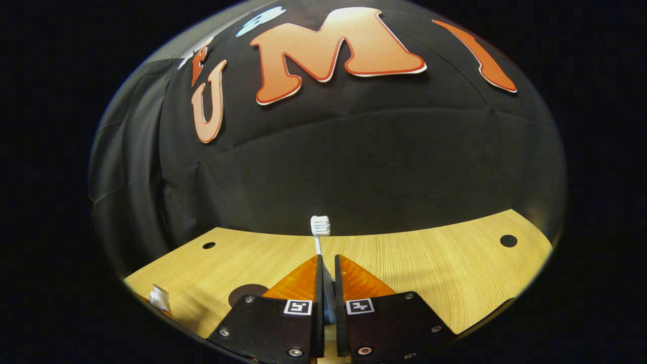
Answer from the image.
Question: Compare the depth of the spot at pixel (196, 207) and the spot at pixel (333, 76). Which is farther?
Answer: the spot at pixel (196, 207)

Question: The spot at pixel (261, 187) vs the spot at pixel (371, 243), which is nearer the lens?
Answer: the spot at pixel (371, 243)

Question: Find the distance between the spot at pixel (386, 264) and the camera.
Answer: 25 centimeters

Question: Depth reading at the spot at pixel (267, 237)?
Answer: 44 centimeters

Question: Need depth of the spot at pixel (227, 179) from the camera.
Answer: 43 centimeters

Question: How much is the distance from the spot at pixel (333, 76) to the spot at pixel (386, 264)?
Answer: 41 centimeters

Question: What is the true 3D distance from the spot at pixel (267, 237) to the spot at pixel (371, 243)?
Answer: 30 centimeters

